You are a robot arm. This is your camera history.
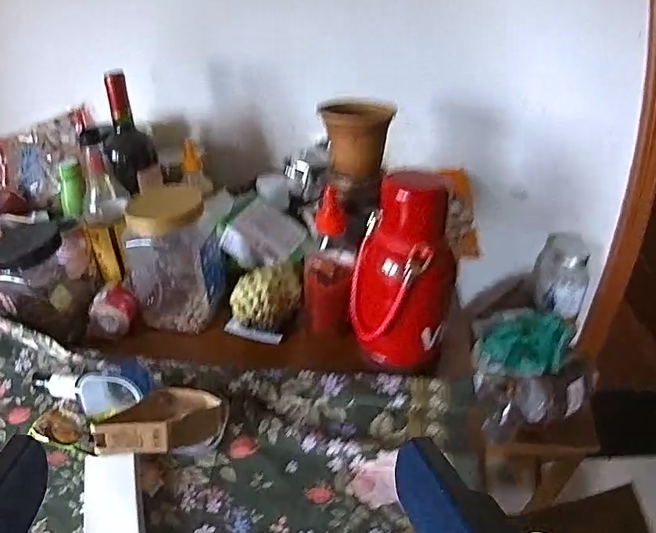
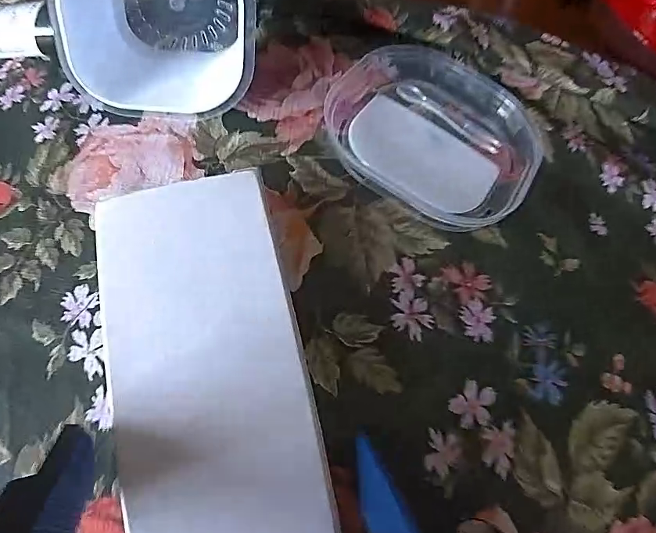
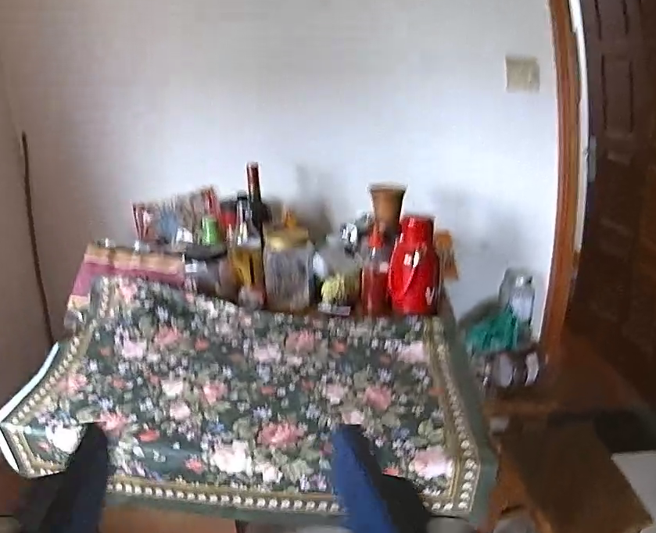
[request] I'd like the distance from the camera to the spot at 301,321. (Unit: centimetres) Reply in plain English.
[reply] 92.3 cm from the camera.
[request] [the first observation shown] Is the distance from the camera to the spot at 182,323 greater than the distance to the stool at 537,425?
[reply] no
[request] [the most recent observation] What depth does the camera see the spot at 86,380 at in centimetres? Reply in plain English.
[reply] Roughly 75.5 cm.
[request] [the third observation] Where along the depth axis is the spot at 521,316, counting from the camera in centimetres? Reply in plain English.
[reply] Somewhere near 122.1 cm.
